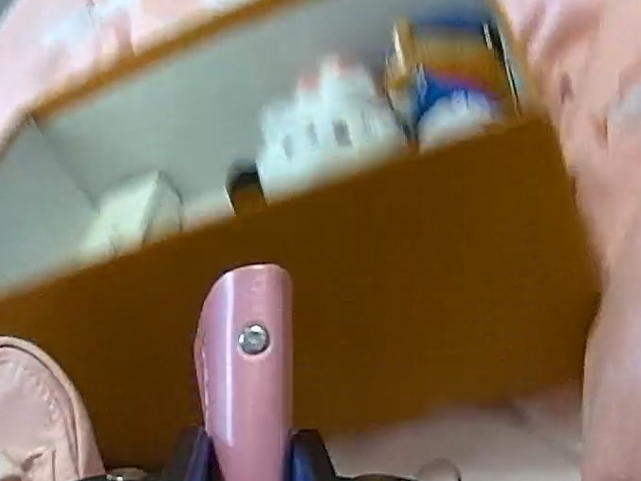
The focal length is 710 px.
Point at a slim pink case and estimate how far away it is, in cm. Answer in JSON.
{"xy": [242, 390], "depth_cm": 13.1}
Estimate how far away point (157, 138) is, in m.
0.466
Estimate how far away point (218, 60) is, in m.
0.420
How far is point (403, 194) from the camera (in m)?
0.217
